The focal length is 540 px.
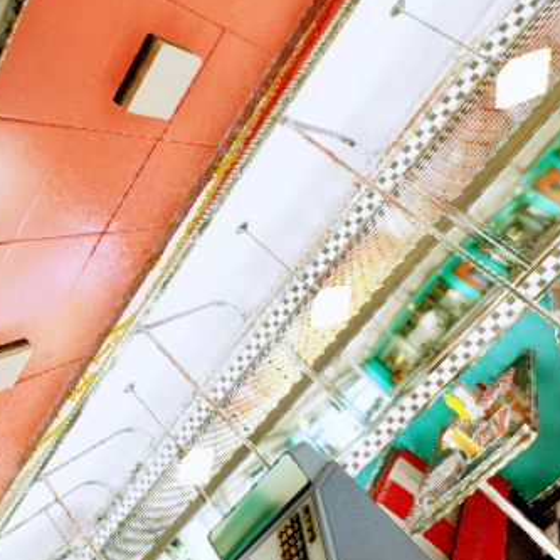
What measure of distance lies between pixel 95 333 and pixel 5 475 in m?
1.75

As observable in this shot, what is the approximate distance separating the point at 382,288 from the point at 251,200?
158 centimetres

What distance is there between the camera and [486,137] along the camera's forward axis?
459cm

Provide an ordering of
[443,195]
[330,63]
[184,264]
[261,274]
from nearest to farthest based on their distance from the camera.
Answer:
[330,63]
[184,264]
[443,195]
[261,274]

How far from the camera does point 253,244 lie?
5.05 metres

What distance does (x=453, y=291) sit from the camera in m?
4.95

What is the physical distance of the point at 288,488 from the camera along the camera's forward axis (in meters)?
1.25

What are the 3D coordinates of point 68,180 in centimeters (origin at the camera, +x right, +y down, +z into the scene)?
(-103, -48, 245)

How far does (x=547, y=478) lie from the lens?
489cm

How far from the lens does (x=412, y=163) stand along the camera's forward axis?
483cm

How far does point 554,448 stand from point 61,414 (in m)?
3.92

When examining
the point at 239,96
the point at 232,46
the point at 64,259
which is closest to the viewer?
the point at 232,46

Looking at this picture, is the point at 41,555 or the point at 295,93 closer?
the point at 295,93

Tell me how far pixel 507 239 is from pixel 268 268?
6.75ft

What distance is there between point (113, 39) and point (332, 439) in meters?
4.50

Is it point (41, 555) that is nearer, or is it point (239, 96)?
point (239, 96)

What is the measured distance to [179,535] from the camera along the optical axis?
6.53 metres

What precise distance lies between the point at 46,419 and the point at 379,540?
3907mm

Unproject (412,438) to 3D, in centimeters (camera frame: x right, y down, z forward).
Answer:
(112, 137, 525)

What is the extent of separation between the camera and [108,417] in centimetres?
539

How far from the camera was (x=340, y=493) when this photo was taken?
1.24 metres

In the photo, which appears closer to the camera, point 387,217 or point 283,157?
point 283,157

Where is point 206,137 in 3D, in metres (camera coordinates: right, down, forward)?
(-0.46, -0.88, 3.19)
